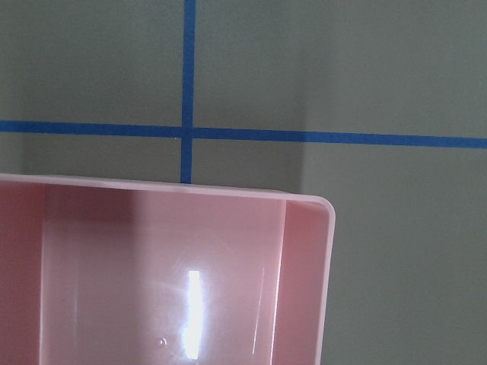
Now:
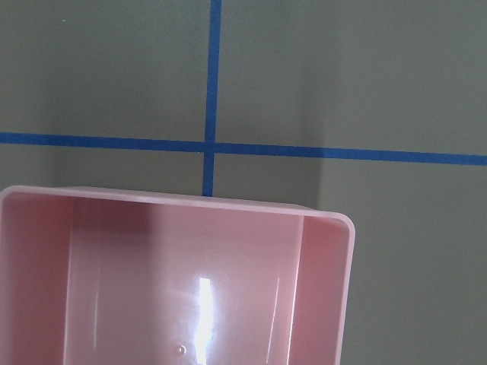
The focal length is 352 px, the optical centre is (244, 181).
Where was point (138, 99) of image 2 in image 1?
[110, 82]
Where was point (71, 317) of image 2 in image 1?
[46, 311]
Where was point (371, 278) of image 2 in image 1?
[356, 265]
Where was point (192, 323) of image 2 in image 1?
[172, 315]
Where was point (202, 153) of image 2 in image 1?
[179, 139]
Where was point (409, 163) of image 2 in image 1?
[393, 147]
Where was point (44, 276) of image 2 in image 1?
[14, 269]
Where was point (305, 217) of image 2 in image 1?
[287, 202]
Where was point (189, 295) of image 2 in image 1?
[168, 286]
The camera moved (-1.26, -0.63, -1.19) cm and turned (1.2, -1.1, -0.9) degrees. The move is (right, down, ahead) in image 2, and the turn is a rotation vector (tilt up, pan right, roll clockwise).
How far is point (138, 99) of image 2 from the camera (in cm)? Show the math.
Match in image 1: (110, 82)
Lens distortion: small
Corrected for the turn = (110, 82) rotated by (-1.2, 1.1, 0.9) degrees = (120, 89)
Shift in x = 120 - 138 = -18 px
Pixels from centre = 120 - 244 = -124 px
Depth = (focal length · move right - pixels from centre · move ahead) / shift = (352 · (-1.26) - (-124) · (-1.19)) / (-18) = (-443.52 - 147.56) / (-18) = -591.08 / (-18) = 32.8 cm
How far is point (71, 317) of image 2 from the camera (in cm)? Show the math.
Match in image 1: (46, 311)
Lens distortion: small
Corrected for the turn = (46, 311) rotated by (-1.2, 1.1, 0.9) degrees = (51, 315)
Shift in x = 51 - 71 = -20 px
Pixels from centre = 51 - 244 = -193 px
Depth = (focal length · move right - pixels from centre · move ahead) / shift = (352 · (-1.26) - (-193) · (-1.19)) / (-20) = (-443.52 - 229.67) / (-20) = -673.19 / (-20) = 33.7 cm
